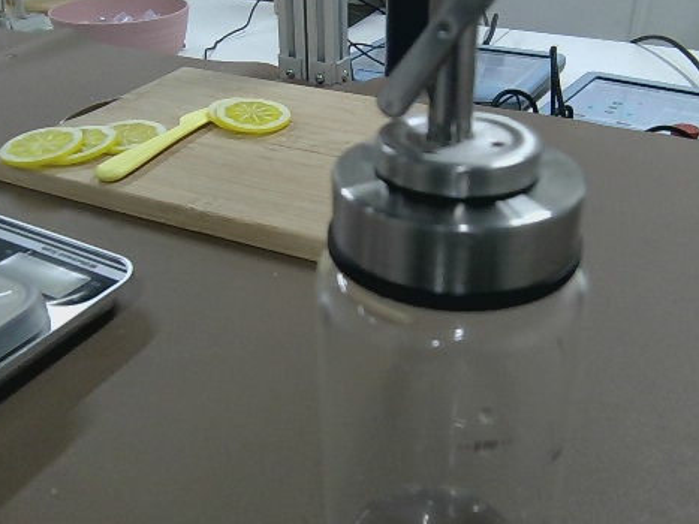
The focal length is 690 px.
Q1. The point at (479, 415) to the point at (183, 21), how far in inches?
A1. 38.9

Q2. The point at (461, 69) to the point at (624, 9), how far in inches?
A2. 96.1

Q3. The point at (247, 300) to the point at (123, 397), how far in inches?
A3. 3.4

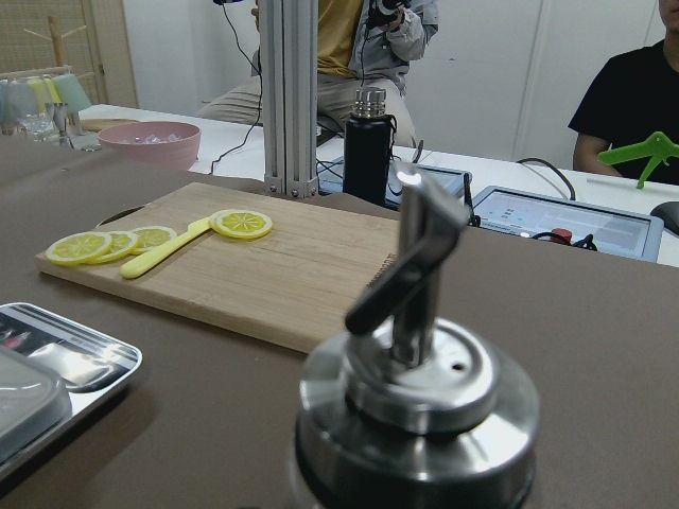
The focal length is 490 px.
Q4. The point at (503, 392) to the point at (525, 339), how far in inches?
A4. 12.4

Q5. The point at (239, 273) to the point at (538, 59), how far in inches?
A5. 84.1

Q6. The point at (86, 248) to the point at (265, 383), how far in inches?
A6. 9.4

